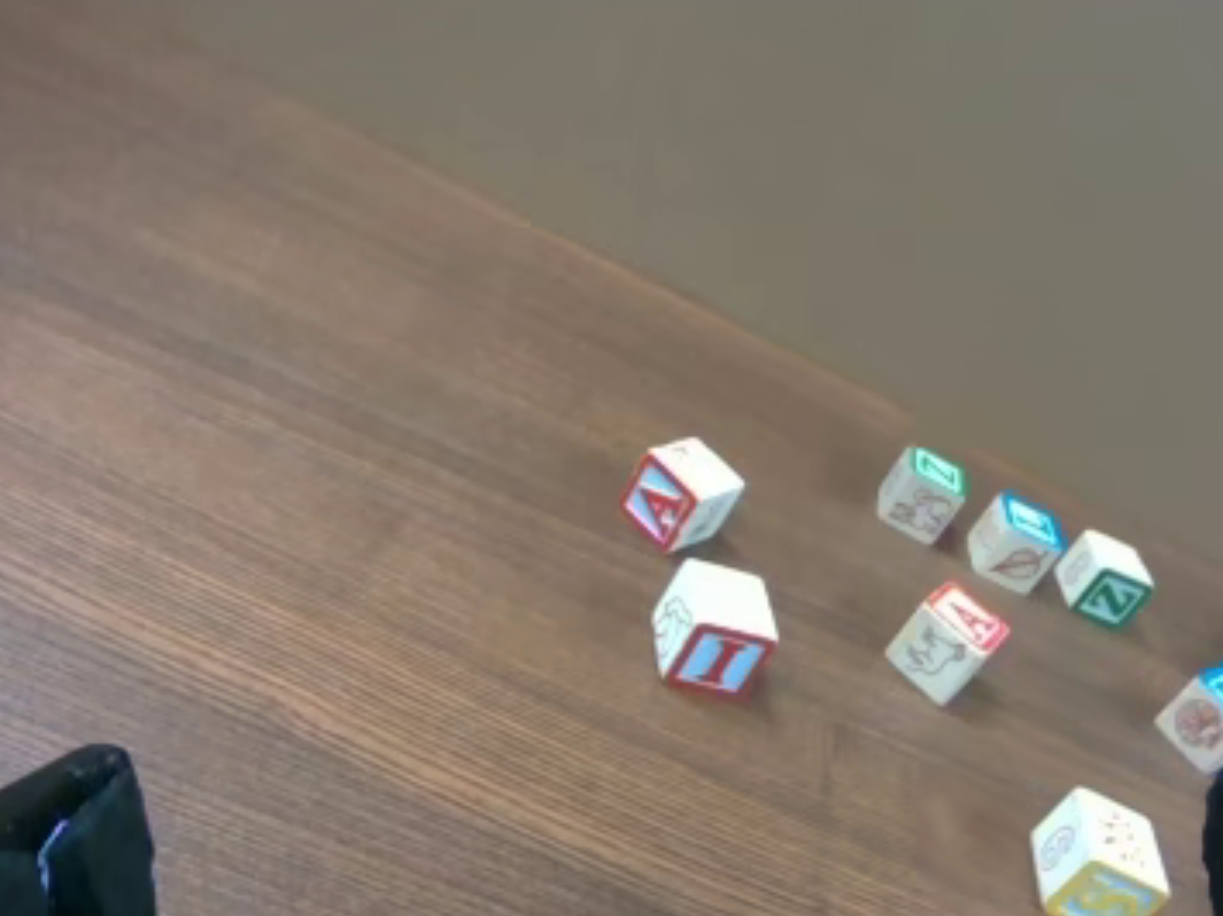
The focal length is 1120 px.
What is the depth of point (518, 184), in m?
0.62
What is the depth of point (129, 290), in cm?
40.4
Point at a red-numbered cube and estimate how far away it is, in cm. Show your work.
Location: (683, 490)
Opposite edges: (644, 530), (719, 454)
Size in pixels = √((719 - 644)² + (530 - 454)²) = 107 px
True size ≈ 4.1 cm
Depth = focal length · true size / size in pixels = 1120 · 4.1 / 107 = 42.9 cm
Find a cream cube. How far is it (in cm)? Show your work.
Location: (1097, 859)
Opposite edges: (1052, 912), (1144, 820)
Size in pixels = √((1144 - 1052)² + (912 - 820)²) = 130 px
True size ≈ 4.3 cm
Depth = focal length · true size / size in pixels = 1120 · 4.3 / 130 = 37.0 cm
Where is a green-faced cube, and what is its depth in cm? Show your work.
Location: (1104, 580)
Opposite edges: (1070, 555), (1140, 605)
Size in pixels = √((1140 - 1070)² + (605 - 555)²) = 86 px
True size ≈ 3.9 cm
Depth = focal length · true size / size in pixels = 1120 · 3.9 / 86 = 50.8 cm
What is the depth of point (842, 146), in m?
0.58
